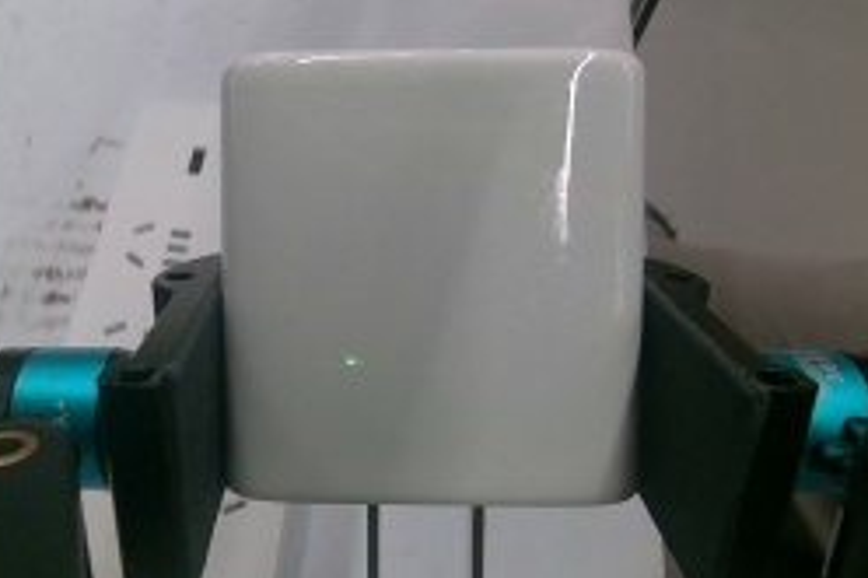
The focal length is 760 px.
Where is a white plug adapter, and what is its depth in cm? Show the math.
Position in the image: (432, 208)
Opposite edges: (432, 54), (432, 502)
Size in the image = 502 − 54 = 448 px
Physical size ≈ 5.4 cm
Distance from the camera = focal length × physical size / size in the image = 760 × 5.4 / 448 = 9.2 cm
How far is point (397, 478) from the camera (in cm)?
9.4
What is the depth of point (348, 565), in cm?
26.4
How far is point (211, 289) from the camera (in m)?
0.099
